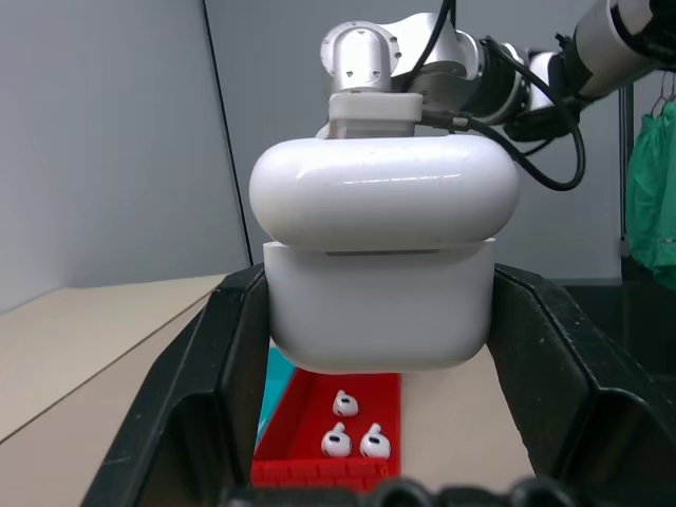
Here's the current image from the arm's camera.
Tell me the distance from the viewpoint to the point at column 450, row 213.
A) 3.5 cm B) 7.5 cm
B) 7.5 cm

farther from camera: the point at column 369, row 139 or the point at column 530, row 113?
A) the point at column 369, row 139 B) the point at column 530, row 113
B) the point at column 530, row 113

Identify whichever of the point at column 446, row 139 and the point at column 659, row 143 lies farther from the camera.
A) the point at column 446, row 139 B) the point at column 659, row 143
B) the point at column 659, row 143

How far away does the point at column 435, row 168 sit from the point where this was shot?
A) 4.5 cm B) 7.4 cm
B) 7.4 cm

Where along the depth axis is the point at column 246, row 341, counting from the camera?
A) 7.2 cm B) 12.5 cm C) 4.2 cm D) 21.6 cm
A) 7.2 cm

Measure the point at column 659, row 143 to the point at column 450, row 213, straight line.
A) 219.8 cm B) 57.4 cm C) 112.3 cm
C) 112.3 cm

